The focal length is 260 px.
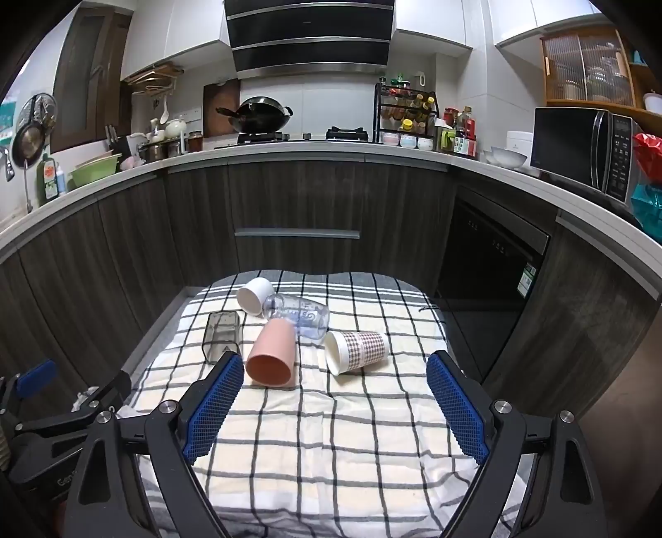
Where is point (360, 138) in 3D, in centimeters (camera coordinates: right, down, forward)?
(12.4, -69.5, 107.0)

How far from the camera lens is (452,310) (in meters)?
1.013

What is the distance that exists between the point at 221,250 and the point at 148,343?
2.008 ft

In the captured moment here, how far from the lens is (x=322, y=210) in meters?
1.076

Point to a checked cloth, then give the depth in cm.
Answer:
(331, 435), 31.0 cm

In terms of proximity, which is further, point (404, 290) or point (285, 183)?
point (285, 183)

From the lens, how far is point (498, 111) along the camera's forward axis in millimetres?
796

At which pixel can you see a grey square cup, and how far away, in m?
(221, 335), 0.463 m

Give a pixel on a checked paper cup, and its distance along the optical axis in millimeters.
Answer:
(356, 350), 385 millimeters

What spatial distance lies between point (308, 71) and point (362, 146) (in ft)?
2.605

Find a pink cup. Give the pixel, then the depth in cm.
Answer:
(271, 354), 34.9 cm

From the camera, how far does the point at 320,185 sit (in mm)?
1016

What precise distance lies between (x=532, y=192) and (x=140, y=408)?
911 millimetres

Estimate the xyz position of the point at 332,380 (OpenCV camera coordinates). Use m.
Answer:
(-0.003, 0.157, 0.400)

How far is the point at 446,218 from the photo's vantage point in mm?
1057

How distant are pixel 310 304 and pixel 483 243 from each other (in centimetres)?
64.0

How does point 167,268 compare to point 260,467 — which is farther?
point 167,268

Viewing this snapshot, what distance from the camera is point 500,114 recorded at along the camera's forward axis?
801 millimetres

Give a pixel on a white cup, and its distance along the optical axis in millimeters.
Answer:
(255, 295), 502 millimeters

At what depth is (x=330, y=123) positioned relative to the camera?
4.382ft

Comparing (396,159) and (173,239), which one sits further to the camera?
(173,239)

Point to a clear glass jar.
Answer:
(300, 315)

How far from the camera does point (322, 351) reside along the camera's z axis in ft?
1.492
